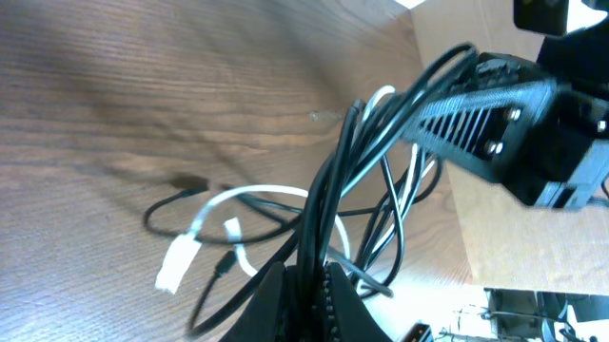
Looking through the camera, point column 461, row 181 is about 0.869m away.
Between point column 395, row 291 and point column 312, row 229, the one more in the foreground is point column 312, row 229.
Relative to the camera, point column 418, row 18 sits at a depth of 0.874m.
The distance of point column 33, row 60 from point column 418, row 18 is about 0.897m.
